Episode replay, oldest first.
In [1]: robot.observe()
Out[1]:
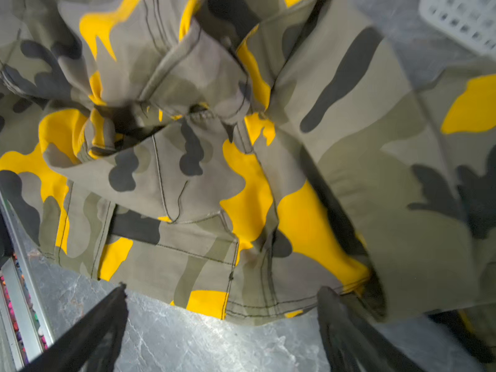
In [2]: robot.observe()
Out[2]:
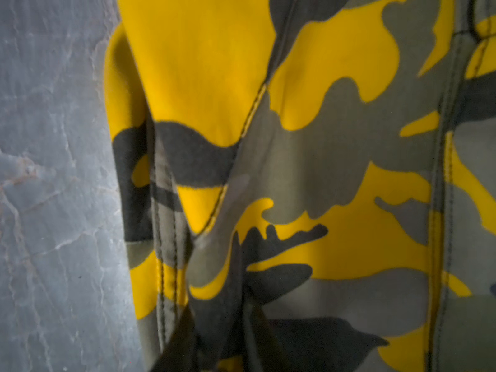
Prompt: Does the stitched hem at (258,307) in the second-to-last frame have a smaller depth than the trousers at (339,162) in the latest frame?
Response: No

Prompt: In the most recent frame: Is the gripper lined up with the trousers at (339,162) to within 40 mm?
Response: No

